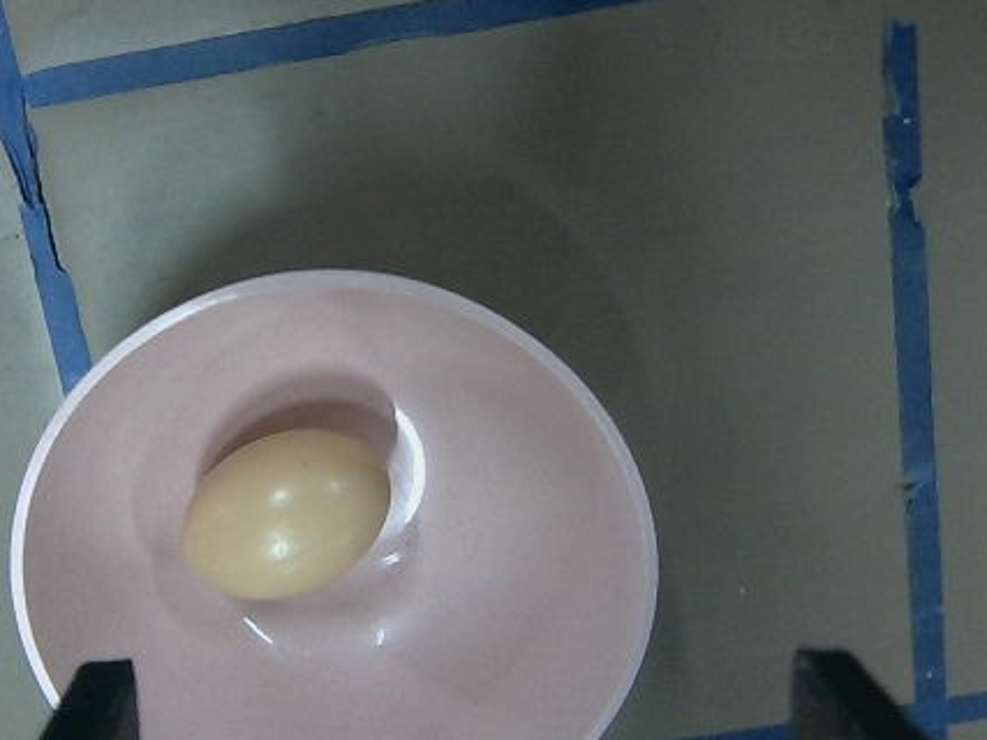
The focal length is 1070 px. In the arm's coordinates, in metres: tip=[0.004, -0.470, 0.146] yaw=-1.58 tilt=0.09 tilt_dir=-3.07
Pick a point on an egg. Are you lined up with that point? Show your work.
Egg: at (285, 516)
Where the gripper would land: (417, 400)
Error right in the image ≈ -0.036 m
Error up in the image ≈ -0.021 m
Image right, in the arm's axes = (cos(yaw), sin(yaw)) = (cos(-1.58), sin(-1.58)) = (-0.009, -1.000)
Image up, in the arm's axes = (-sin(yaw), cos(yaw)) = (1.000, -0.009)
Move = error right × image right + error up × image up = -0.036 × (-0.009, -1.000) + (-0.021) × (1.000, -0.009) = (-0.021, 0.036) m
New position = tip + move = (0.004, -0.470) + (-0.021, 0.036) = (-0.017, -0.434) m
Length of the move = √((-0.021)² + 0.036²) = 0.042 m
Lined up (within 0.02 m)? 0.042 ≥ 0.02, so no
